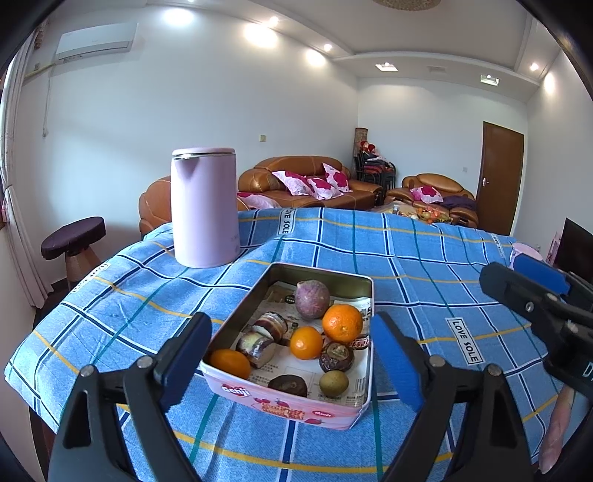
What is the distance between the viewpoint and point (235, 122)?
7.330 feet

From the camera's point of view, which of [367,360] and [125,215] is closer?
[367,360]

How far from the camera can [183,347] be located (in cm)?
7.8

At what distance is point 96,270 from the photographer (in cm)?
30.4

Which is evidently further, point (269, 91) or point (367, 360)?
point (269, 91)

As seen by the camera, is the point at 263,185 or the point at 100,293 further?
the point at 263,185

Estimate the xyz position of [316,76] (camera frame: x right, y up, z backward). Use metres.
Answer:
(0.423, 2.846, -2.816)

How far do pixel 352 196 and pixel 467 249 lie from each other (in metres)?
2.52

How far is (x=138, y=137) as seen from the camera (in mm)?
1539

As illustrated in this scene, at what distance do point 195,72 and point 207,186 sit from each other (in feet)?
7.71

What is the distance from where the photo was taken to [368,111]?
12.344 ft

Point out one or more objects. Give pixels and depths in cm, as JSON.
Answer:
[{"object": "tabletop", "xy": [426, 260], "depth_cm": 43.9}, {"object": "pink tin", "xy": [365, 293], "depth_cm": 30.8}]

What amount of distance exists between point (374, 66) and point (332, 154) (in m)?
2.05

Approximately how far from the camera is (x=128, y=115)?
1.37 metres

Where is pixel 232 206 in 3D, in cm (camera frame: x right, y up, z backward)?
(-10.7, 8.8, -40.7)

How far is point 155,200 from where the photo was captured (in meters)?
1.37

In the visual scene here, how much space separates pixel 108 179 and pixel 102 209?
0.28 meters

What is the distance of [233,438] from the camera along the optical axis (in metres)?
0.14
